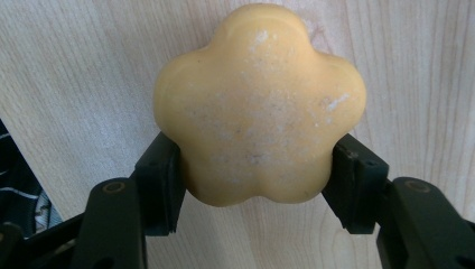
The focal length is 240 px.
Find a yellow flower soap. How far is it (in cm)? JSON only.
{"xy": [258, 105], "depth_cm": 6.6}
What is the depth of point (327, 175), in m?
0.08
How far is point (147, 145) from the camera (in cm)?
10.2
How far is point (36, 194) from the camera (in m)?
0.14
